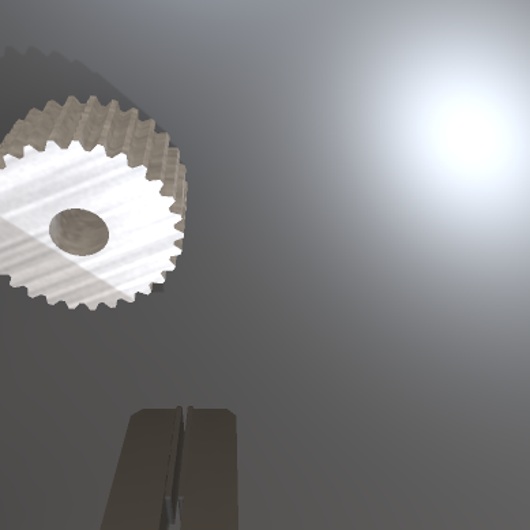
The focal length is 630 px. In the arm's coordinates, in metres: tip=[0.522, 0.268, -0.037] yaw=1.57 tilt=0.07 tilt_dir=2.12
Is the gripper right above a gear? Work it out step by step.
Gear: at (90, 176)
Where the gripper would land: (191, 321)
Error right in the picture ≈ -0.010 m
Error up in the picture ≈ 0.038 m
Picture right, in the arm's axes = (cos(yaw), sin(yaw)) = (cos(1.57), sin(1.57)) = (0.001, 1.000)
Picture up, in the arm's axes = (-sin(yaw), cos(yaw)) = (-1.000, 0.001)
Move = error right * picture right + error up * picture up = -0.010 * (0.001, 1.000) + 0.038 * (-1.000, 0.001) = (-0.038, -0.010) m
Goal = tip + move = (0.522, 0.268) + (-0.038, -0.010) = (0.484, 0.258) m
Length of the move = sqrt((-0.038)^2 + (-0.010)^2) = 0.039 m
Lined up (within 0.02 m)? 0.039 >= 0.02, so no
